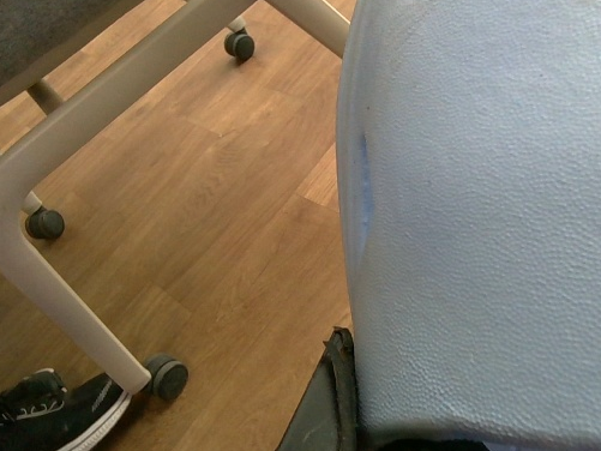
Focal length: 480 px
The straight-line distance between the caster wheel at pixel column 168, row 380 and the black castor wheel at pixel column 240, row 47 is 688 millimetres.
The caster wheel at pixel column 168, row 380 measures 55 millimetres across.
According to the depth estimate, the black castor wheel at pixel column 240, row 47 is 981 millimetres from the camera.
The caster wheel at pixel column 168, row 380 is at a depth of 610 millimetres.
